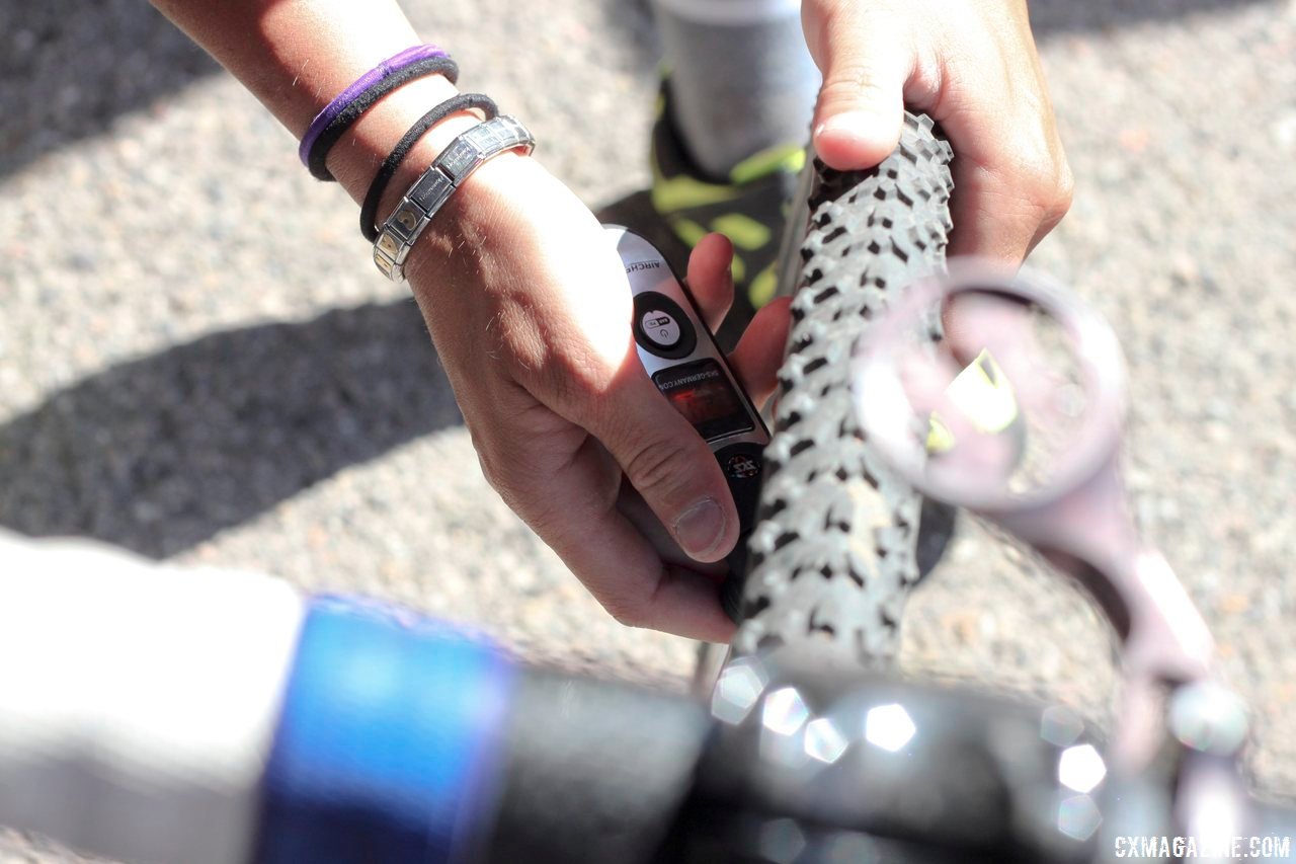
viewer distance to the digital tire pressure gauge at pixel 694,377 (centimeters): 50
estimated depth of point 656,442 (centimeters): 46
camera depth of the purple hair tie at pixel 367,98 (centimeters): 49
